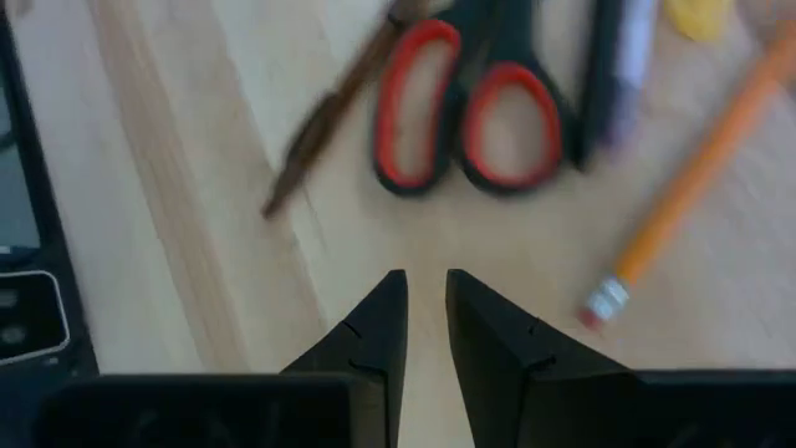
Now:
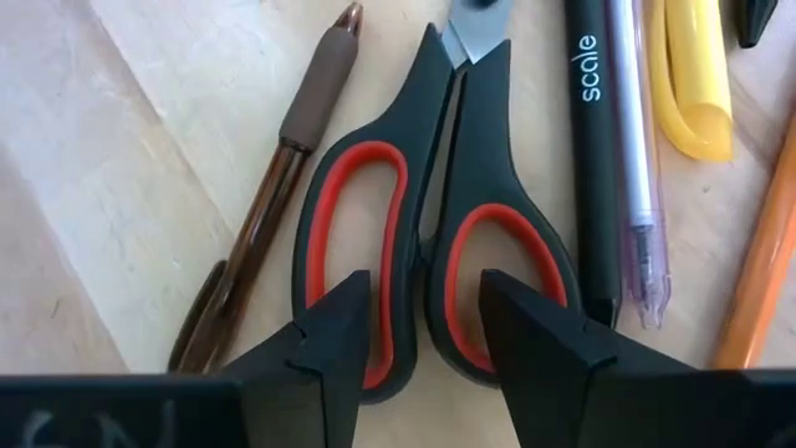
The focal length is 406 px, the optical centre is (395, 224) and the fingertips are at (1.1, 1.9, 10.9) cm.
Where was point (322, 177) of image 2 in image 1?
[401, 46]
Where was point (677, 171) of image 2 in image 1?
[674, 45]
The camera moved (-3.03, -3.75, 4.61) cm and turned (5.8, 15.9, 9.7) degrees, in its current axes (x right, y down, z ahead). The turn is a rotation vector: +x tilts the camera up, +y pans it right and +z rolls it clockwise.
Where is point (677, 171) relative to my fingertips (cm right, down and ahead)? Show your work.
In image 1: (674, 45)
Lens distortion: small
With the camera's turn undone = (674, 45) rotated by (-5.8, -15.9, -9.7) degrees = (501, 82)
Shift in x = 501 - 677 = -176 px
Pixels from centre = 501 - 395 = 106 px
Depth = (focal length · move right - pixels from centre · move ahead) / shift = (406 · (-3.03) - 106 · 4.61) / (-176) = (-1230.18 - 488.66) / (-176) = -1718.84 / (-176) = 9.8 cm
Right of the camera = (x - centre x) · depth / focal length = (677 - 395) · 9.8 / 406 = 6.8 cm
Down from the camera = (y - centre y) · depth / focal length = (171 - 224) · 9.8 / 406 = -1.3 cm
Offset = (right, down, depth) - fingertips = (6.8, -1.3, 9.8) - (1.1, 1.9, 10.9) = (5.7, -3.2, -1.1) cm
Between the fingers? no
